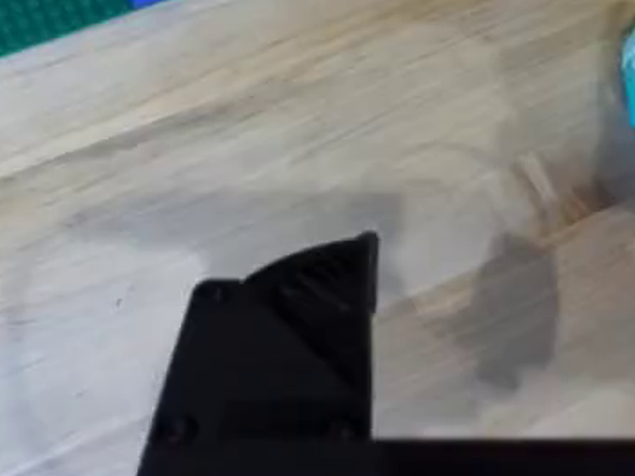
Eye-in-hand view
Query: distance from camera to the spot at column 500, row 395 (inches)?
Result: Roughly 13.9 in from the viewpoint.
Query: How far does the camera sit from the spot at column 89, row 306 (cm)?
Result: Depth: 34.0 cm.
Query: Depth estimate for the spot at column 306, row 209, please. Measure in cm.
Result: Roughly 35.1 cm from the viewpoint.
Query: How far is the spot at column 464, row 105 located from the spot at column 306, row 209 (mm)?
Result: Roughly 106 mm.
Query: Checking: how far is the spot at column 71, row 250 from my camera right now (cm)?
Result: I'd say 34.1 cm.
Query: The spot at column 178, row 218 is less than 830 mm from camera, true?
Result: yes
